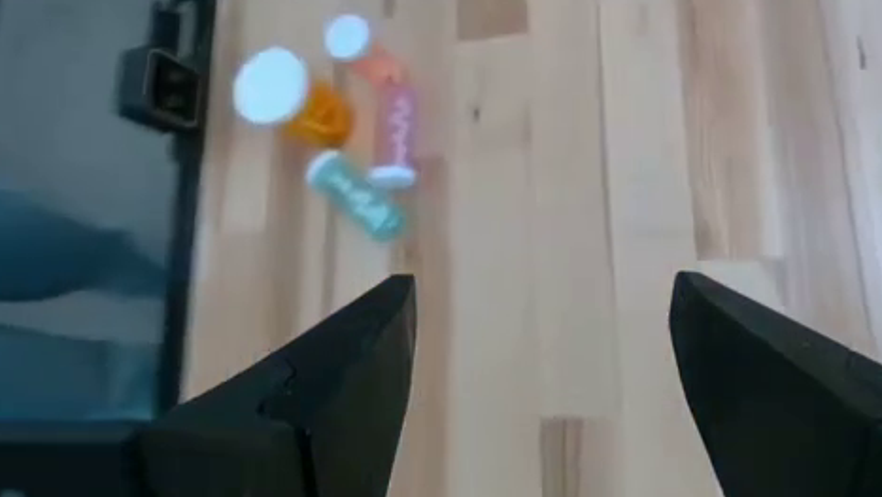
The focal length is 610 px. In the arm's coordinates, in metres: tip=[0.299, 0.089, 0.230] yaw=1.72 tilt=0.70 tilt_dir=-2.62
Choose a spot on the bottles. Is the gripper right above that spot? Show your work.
Bottles: at (323, 114)
Going straight down, the gripper lands at: (643, 350)
Error right in the picture ≈ -0.175 m
Error up in the picture ≈ 0.137 m
Picture right, in the arm's axes = (cos(yaw), sin(yaw)) = (cos(1.72), sin(1.72)) = (-0.149, 0.989)
Picture up, in the arm's axes = (-sin(yaw), cos(yaw)) = (-0.989, -0.149)
Move = error right · picture right + error up · picture up = -0.175 · (-0.149, 0.989) + 0.137 · (-0.989, -0.149) = (-0.109, -0.193) m
Goal = tip + move = (0.299, 0.089) + (-0.109, -0.193) = (0.190, -0.104) m
Distance to move = √((-0.109)² + (-0.193)²) = 0.222 m
Lined up (within 0.02 m)? 0.222 ≥ 0.02, so no
